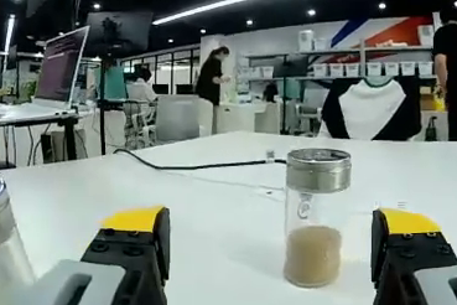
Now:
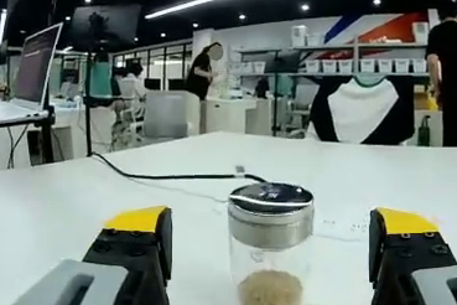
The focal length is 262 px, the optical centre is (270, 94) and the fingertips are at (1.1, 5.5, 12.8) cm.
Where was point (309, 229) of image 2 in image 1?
[346, 180]
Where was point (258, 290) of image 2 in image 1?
[303, 241]
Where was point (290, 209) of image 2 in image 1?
[334, 162]
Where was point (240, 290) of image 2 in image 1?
[287, 243]
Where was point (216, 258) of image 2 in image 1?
[254, 231]
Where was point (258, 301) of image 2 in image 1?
[304, 250]
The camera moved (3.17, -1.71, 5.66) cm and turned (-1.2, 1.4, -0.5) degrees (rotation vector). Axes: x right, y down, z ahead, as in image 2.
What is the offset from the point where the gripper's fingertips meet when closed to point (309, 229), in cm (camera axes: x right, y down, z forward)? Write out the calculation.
Same point in image 1: (346, 180)
Lens distortion: too large to triangulate
Depth ≈ 14.1 cm
Right of the camera ≈ 2.3 cm
Down from the camera ≈ 8.1 cm
From the fingertips = (right, down, depth) − fingertips = (2.3, 8.1, 14.1) − (1.1, 5.5, 12.8) = (1.2, 2.6, 1.3) cm
Between the fingers? no
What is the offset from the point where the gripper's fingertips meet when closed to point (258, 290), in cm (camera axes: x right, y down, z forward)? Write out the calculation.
Same point in image 1: (303, 241)
Lens distortion: too large to triangulate
Depth ≈ 13.6 cm
Right of the camera ≈ -0.8 cm
Down from the camera ≈ 12.9 cm
From the fingertips = (right, down, depth) − fingertips = (-0.8, 12.9, 13.6) − (1.1, 5.5, 12.8) = (-1.9, 7.4, 0.8) cm
Between the fingers? no
